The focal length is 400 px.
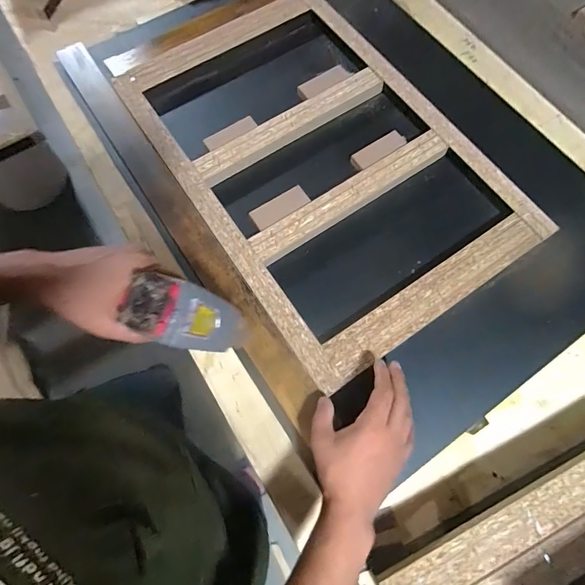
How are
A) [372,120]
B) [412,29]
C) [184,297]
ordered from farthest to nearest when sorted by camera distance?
[412,29] > [372,120] > [184,297]

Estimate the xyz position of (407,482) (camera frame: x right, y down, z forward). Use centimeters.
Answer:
(12.8, 21.0, 44.8)

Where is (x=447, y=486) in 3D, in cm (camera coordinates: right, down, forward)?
(17.3, 21.6, 45.1)

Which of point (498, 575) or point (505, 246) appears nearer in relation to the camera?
point (498, 575)

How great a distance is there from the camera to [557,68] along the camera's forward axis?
0.64m

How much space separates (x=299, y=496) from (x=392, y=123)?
1.732 feet

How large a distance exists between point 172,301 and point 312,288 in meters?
0.25

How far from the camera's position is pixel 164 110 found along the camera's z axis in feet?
2.03

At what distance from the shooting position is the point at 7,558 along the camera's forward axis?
0.20 m

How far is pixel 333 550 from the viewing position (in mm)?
332

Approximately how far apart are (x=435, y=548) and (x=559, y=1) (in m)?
0.88

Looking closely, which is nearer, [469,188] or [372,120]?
[469,188]

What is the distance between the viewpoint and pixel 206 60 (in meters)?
0.63

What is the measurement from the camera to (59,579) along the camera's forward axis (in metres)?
0.21

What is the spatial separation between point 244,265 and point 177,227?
115 mm

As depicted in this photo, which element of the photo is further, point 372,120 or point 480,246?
point 372,120

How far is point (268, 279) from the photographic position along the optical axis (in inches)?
19.70

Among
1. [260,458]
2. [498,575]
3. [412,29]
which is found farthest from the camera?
[412,29]

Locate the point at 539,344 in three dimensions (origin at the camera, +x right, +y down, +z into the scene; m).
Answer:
(0.308, 0.065, 0.499)

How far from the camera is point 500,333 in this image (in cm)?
51.5

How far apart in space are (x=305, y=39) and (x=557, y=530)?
2.398ft

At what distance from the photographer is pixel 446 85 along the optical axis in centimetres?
65.2

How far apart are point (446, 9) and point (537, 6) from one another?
15.4cm
